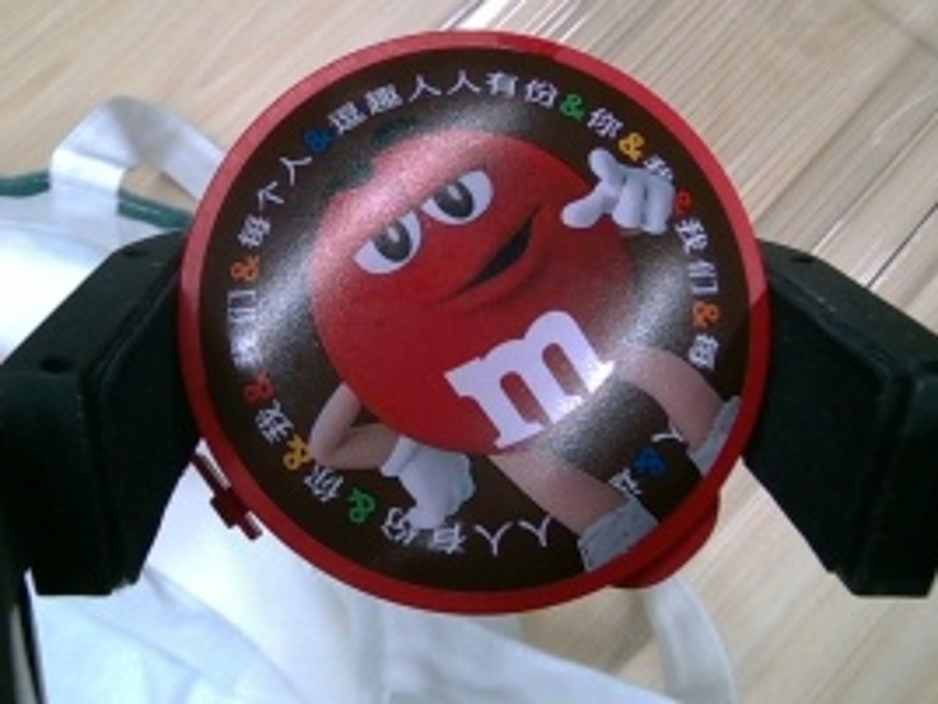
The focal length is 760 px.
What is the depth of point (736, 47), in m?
0.34
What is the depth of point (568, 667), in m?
0.21
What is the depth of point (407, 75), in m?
0.09
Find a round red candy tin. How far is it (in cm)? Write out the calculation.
Location: (474, 327)
Opposite edges: (183, 322), (764, 322)
Apparent size = 764 - 183 = 581 px
Actual size: about 6.5 cm
Depth = focal length * actual size / apparent size = 760 * 6.5 / 581 = 8.5 cm
